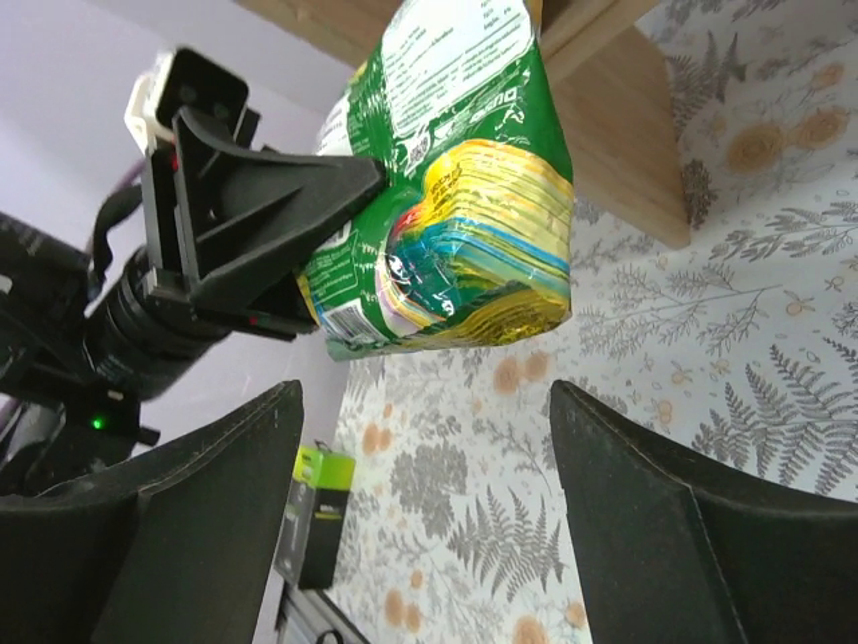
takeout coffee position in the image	No takeout coffee in view
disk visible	No
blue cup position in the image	Not found
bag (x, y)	<456, 228>
